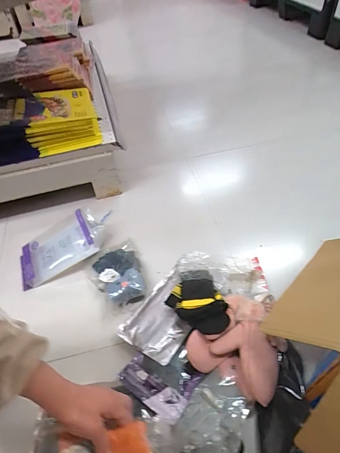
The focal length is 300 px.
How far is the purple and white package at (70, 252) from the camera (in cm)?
76.8
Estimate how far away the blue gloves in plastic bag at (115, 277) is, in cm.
73.2
